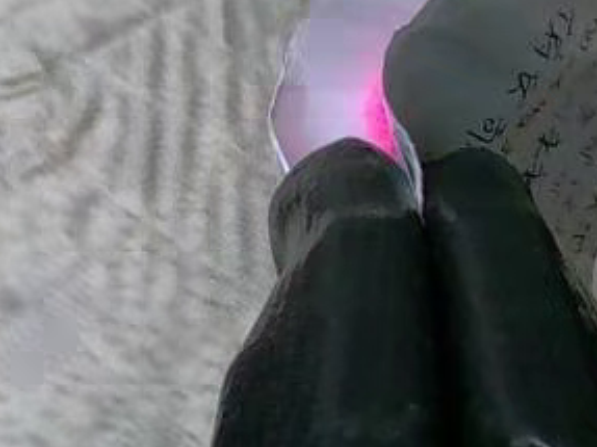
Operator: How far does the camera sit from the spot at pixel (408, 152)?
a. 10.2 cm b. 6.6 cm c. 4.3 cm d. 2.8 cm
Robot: a
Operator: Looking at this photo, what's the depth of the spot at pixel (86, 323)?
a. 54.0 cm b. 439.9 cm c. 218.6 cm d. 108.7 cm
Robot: a
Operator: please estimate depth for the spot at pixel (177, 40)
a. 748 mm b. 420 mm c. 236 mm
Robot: a
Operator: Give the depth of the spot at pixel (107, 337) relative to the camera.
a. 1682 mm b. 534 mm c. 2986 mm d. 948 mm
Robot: b
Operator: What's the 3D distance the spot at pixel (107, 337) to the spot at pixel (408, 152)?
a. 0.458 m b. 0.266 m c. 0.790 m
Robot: a
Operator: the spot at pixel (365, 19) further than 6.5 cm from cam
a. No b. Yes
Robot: b
